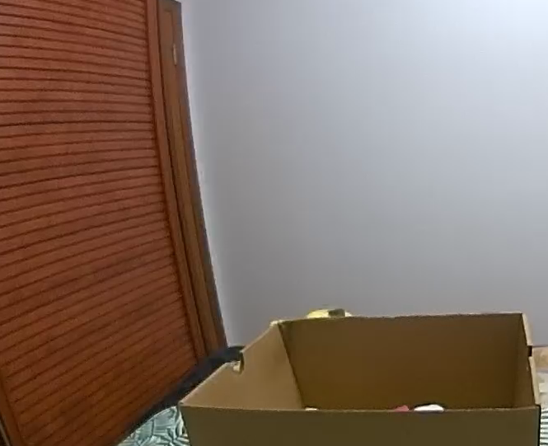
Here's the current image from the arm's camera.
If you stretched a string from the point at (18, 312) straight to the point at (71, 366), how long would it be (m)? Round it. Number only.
0.2
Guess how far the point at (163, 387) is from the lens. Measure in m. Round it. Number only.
1.3
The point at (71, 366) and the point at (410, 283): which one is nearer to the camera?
point at (71, 366)
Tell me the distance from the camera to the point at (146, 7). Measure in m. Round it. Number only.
1.4
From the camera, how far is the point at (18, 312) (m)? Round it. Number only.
0.9
